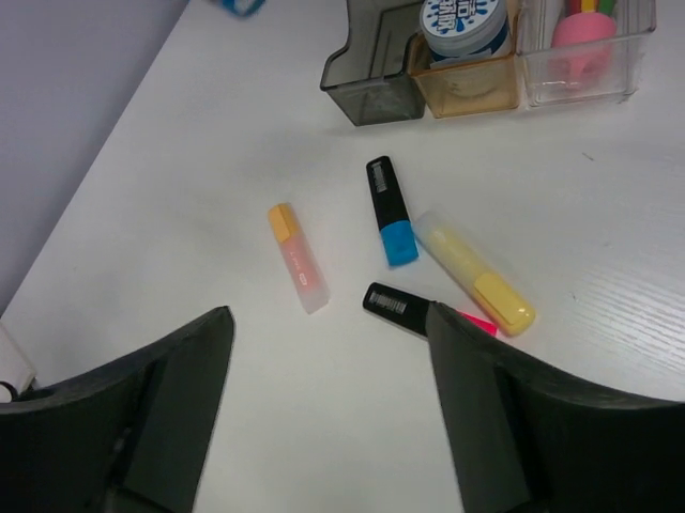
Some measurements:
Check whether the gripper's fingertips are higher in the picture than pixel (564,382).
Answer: yes
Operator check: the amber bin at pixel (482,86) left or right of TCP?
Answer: right
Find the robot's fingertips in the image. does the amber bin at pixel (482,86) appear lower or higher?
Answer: higher
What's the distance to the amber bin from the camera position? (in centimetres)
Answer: 33.2 centimetres
